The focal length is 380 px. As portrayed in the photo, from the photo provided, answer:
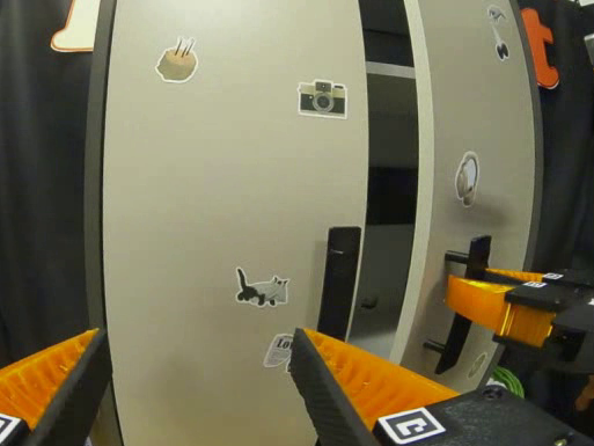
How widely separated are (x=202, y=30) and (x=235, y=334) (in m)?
0.327

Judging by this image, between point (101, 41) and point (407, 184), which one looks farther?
point (407, 184)

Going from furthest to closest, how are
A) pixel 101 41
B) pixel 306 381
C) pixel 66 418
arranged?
pixel 101 41 > pixel 306 381 > pixel 66 418

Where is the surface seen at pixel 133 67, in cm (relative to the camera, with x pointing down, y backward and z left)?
(-15.3, -27.2, 13.8)

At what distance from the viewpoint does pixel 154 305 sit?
319mm

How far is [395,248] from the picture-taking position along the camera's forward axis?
688 millimetres

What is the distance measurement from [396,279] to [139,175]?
55.5 centimetres

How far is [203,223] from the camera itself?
1.036 ft

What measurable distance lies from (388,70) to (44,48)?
0.689 meters

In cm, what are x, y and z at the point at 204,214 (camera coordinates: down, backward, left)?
(-0.7, -31.5, 8.0)

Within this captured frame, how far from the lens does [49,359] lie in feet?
0.333

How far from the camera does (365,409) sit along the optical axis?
9.5cm

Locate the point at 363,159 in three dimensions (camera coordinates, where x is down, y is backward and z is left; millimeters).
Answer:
(-66, -345, -64)

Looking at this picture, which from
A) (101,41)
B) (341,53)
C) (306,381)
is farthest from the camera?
(341,53)

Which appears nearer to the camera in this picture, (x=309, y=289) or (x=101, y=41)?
(x=101, y=41)

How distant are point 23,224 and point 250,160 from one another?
61.0 cm

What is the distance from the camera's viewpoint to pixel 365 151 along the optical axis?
34.5cm

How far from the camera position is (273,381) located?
1.219 ft

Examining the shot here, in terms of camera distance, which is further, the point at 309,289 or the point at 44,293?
the point at 44,293

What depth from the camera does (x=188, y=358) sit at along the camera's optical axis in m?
0.340

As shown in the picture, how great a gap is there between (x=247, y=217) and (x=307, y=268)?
8.1 cm

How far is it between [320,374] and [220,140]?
245mm

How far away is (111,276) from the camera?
0.302 m
